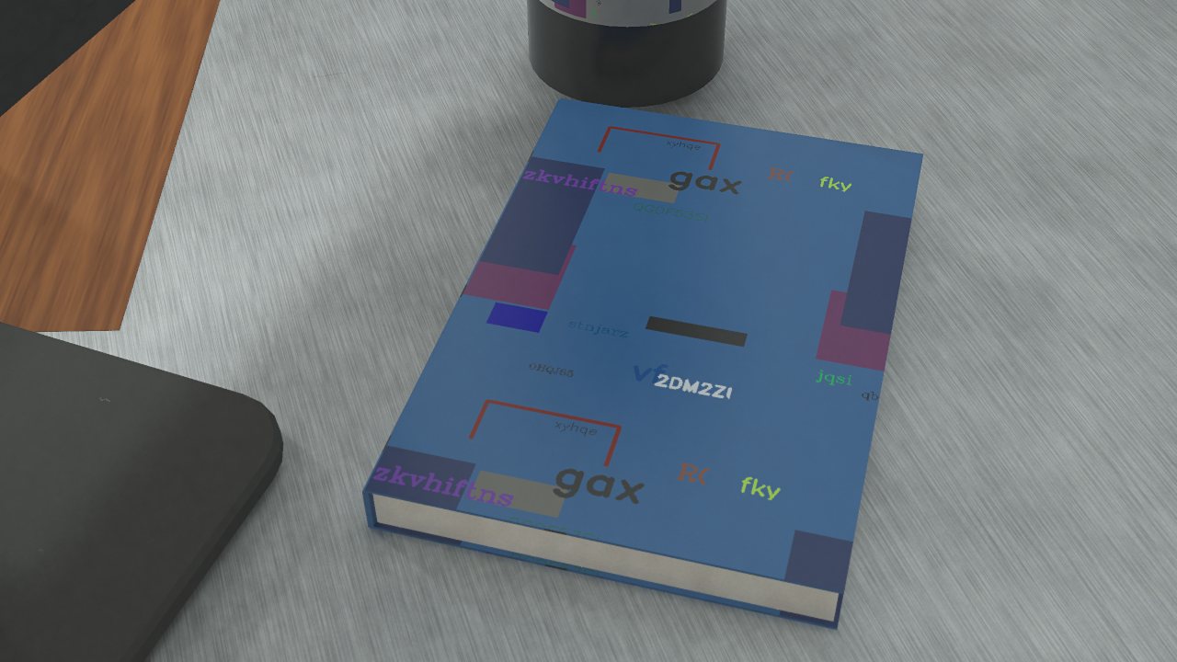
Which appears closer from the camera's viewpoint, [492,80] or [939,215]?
[939,215]

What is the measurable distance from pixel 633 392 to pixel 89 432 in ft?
0.59

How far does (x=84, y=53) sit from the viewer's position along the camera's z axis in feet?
2.18

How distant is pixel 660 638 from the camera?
43.5 cm

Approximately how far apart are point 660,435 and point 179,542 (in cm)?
15.2

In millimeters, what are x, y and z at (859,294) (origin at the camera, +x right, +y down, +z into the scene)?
(95, -13, 516)

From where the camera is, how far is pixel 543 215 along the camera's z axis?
0.55 meters

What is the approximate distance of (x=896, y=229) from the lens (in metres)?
0.54

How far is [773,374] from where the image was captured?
1.601 feet

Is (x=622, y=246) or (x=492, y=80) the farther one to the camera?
(x=492, y=80)

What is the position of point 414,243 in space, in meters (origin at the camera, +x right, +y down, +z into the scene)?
(-0.067, -0.034, 0.567)

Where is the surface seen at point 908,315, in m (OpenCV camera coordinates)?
(0.116, -0.006, 0.536)

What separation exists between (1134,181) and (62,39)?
408mm

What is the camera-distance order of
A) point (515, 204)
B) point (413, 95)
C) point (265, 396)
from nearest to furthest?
point (265, 396) < point (515, 204) < point (413, 95)

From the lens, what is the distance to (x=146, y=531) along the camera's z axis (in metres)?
0.45

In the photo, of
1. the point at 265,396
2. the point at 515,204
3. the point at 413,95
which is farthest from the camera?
the point at 413,95

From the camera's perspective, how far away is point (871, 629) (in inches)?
17.19

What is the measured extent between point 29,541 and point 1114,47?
499 millimetres

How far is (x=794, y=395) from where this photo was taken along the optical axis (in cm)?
48.1

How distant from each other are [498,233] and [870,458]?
159 mm

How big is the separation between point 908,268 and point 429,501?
213mm

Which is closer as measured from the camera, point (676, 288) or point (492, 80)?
point (676, 288)

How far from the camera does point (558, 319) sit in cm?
50.8
